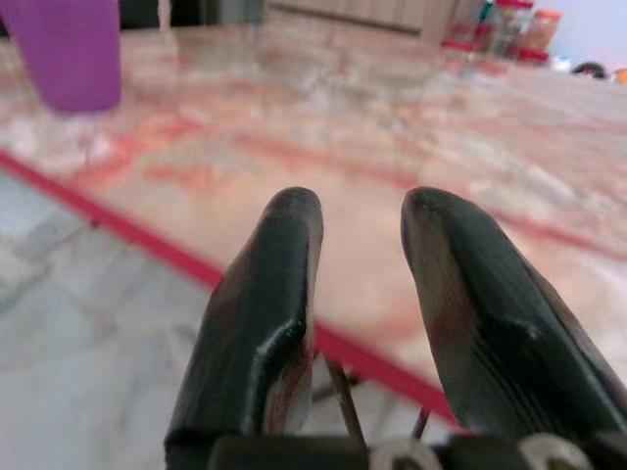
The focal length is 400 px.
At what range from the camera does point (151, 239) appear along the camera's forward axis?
17.9 centimetres

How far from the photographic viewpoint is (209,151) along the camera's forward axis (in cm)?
25.4

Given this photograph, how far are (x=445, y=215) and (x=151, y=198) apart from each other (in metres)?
0.17

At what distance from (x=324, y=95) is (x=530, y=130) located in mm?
216

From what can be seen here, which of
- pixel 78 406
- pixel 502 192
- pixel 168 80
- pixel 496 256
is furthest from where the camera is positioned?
pixel 78 406

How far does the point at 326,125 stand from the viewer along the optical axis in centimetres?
32.4

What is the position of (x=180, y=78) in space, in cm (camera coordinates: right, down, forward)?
(-13.2, -15.8, 39.8)

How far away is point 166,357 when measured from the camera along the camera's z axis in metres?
0.96

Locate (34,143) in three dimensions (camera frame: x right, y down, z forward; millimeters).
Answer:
(-168, -55, 237)

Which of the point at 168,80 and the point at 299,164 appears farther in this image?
the point at 168,80

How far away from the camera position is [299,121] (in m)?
0.32

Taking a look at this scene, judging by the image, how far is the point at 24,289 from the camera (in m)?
1.10

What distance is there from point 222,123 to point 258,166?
7.8cm

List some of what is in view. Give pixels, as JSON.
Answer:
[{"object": "purple cup", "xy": [65, 49]}]

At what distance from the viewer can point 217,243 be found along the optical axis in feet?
0.57

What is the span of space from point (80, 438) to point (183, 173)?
2.714ft

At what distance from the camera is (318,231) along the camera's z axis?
0.283ft
